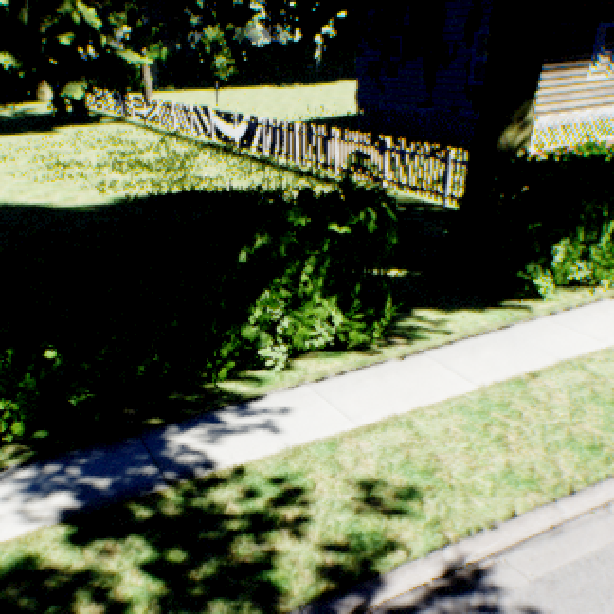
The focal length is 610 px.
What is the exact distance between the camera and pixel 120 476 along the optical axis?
5894mm

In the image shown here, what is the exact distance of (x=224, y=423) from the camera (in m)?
6.86

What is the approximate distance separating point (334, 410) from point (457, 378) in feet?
5.72

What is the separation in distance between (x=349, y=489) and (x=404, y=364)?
2780 mm

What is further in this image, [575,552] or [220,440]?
[220,440]

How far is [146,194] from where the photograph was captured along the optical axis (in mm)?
19047

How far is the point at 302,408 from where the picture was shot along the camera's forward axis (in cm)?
717

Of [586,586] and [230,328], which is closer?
[586,586]

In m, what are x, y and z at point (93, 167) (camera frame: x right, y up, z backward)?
(-8.25, 5.13, -23.80)

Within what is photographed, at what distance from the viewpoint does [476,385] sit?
25.2 ft

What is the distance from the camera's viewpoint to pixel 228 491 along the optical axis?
568 cm

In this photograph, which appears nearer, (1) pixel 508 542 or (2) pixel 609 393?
(1) pixel 508 542

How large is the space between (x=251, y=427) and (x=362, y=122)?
83.8 ft

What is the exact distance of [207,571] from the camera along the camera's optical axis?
4701mm

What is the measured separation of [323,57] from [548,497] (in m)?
70.7

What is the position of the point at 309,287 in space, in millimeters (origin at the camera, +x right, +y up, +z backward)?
(-3, 183, -7820)

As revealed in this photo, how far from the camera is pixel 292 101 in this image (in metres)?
44.4

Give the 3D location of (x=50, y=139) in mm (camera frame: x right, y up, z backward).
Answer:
(-13432, 8411, -32250)

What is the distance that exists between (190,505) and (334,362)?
3513 mm

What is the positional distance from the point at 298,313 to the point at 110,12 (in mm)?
6587

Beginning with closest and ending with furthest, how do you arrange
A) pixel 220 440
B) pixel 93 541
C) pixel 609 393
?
1. pixel 93 541
2. pixel 220 440
3. pixel 609 393

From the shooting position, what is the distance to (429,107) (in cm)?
2631

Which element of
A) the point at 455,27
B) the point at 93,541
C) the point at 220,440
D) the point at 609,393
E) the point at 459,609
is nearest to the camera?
the point at 459,609
